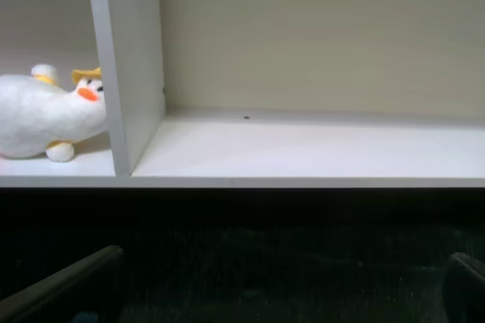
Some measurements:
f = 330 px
Which answer, left or right, is the mistaken side of the gripper where the white plush duck sits in the camera view?
A) right
B) left
=> A)
If the white plush duck must end up exactly halfway across the photo, which way does it travel, right or left?
A) left
B) right
=> B)
